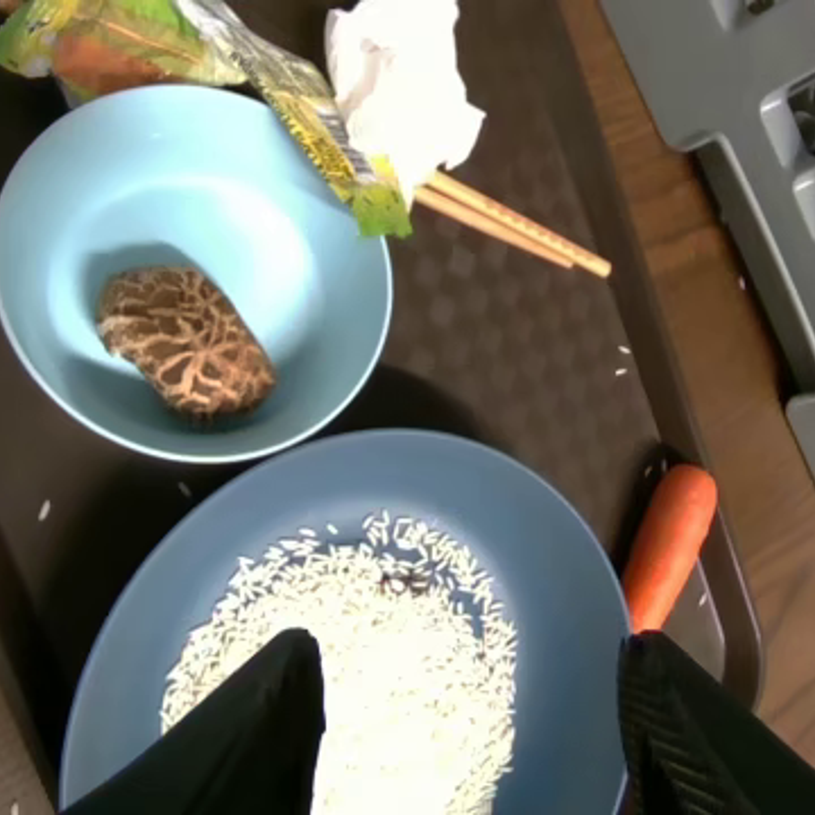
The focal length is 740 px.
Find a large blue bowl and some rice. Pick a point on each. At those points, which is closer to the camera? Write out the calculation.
Large blue bowl: pixel (166, 177), depth ≈ 25.3 cm
Rice: pixel (388, 592), depth ≈ 29.4 cm
Depths: 25.3 < 29.4
Closer: large blue bowl
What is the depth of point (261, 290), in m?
0.278
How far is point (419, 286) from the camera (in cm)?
31.7
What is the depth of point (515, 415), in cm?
33.3
